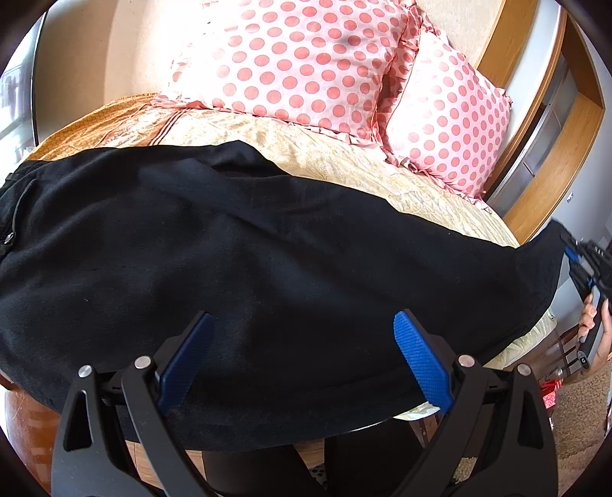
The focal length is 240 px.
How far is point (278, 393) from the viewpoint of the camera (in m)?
0.106

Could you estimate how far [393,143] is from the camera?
0.492m

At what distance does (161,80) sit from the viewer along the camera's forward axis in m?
0.401

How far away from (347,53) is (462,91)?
297 mm

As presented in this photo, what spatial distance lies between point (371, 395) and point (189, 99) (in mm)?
550

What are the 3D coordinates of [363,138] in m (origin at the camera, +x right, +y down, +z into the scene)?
(0.125, -0.241, 0.459)

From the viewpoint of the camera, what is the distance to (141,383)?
0.173ft

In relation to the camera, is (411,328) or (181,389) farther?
(411,328)

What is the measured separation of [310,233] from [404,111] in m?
0.471

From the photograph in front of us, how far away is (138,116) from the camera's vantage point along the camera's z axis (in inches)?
11.40

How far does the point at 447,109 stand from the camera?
405 mm

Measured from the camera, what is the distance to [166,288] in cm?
12.4

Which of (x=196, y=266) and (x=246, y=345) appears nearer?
(x=246, y=345)

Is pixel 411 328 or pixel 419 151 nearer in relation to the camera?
pixel 411 328

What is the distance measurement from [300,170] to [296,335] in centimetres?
21.7

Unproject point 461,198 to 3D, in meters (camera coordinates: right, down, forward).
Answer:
(0.434, -0.143, 0.539)

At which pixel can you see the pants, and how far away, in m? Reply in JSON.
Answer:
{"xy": [237, 245], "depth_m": 0.164}

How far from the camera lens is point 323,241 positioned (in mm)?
202

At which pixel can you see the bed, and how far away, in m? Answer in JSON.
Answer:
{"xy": [344, 161], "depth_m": 0.373}
